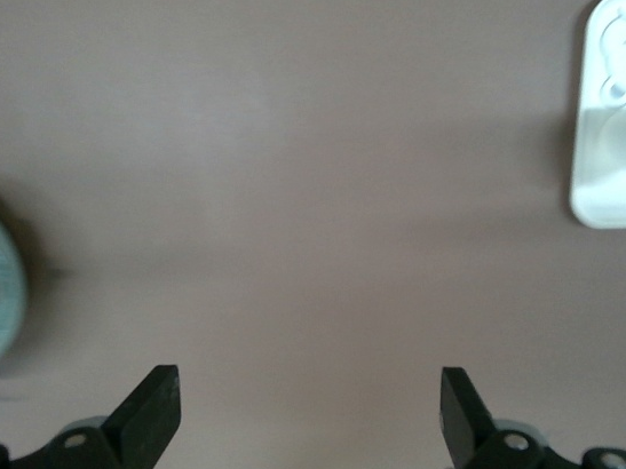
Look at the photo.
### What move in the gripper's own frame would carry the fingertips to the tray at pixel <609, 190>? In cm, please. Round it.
Shift 28 cm to the right, 7 cm up and 28 cm forward.

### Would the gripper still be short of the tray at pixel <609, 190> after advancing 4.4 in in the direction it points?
Yes.

